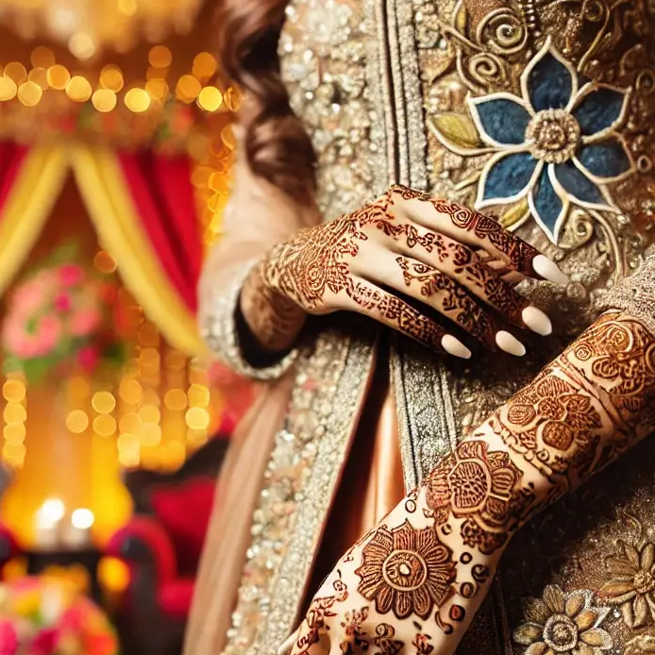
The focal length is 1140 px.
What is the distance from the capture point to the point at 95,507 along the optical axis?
6437 millimetres

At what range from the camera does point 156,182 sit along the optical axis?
20.6 feet

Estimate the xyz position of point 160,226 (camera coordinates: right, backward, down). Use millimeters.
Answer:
(-889, -6124, -536)

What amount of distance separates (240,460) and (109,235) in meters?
5.31

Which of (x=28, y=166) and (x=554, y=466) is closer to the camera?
(x=554, y=466)

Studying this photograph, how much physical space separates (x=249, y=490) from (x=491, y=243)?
323 millimetres

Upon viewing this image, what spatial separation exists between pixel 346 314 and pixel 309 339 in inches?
2.5

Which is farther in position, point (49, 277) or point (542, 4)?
point (49, 277)

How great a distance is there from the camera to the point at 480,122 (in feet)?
2.67

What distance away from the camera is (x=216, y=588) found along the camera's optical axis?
91 centimetres

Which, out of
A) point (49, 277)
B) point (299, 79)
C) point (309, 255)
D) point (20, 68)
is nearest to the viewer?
point (309, 255)

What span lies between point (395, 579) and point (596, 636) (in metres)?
0.15

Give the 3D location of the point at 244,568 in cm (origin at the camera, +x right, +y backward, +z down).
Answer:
(-6, -88, 19)

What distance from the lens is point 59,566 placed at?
483 centimetres

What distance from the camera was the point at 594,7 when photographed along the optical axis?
783 millimetres

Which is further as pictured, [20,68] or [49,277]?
[20,68]

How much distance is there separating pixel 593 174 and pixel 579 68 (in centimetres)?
7

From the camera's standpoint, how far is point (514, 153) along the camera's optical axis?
0.80 metres

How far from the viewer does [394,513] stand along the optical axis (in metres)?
0.64

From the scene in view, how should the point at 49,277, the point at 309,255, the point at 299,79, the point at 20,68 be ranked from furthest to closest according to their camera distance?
the point at 20,68 > the point at 49,277 > the point at 299,79 > the point at 309,255

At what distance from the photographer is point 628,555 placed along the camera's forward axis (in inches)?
27.3

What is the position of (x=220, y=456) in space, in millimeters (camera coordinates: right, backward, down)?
(-525, -5584, 632)

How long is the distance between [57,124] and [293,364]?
5511 mm
